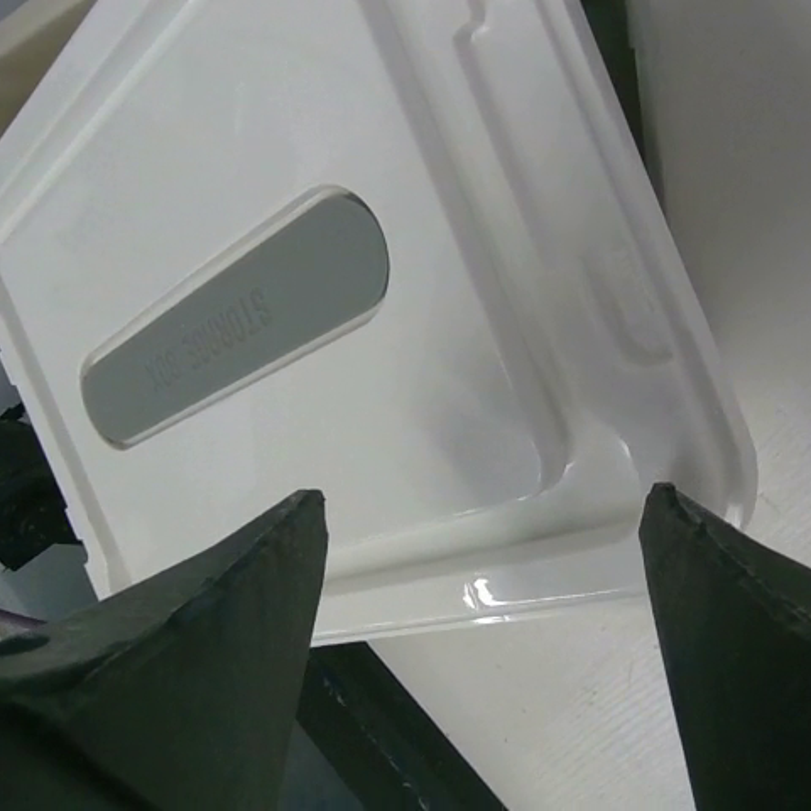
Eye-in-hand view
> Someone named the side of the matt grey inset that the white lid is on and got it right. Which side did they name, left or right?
right
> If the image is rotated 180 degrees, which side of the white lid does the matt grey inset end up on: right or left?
right
